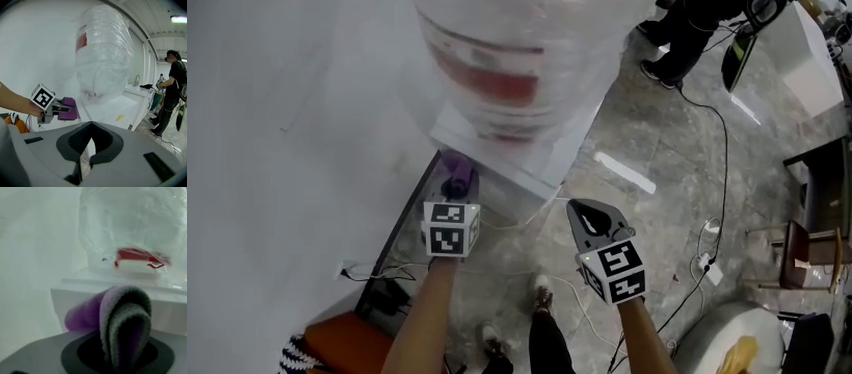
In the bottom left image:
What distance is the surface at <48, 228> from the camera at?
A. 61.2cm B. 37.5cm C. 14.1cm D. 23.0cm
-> B. 37.5cm
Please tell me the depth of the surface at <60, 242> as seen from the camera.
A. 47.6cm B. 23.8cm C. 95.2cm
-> A. 47.6cm
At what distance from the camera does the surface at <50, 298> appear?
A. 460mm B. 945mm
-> A. 460mm
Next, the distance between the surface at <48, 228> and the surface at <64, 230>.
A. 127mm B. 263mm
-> A. 127mm
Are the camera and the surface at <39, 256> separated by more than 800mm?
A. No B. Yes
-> A. No
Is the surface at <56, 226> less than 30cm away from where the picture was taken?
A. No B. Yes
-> A. No
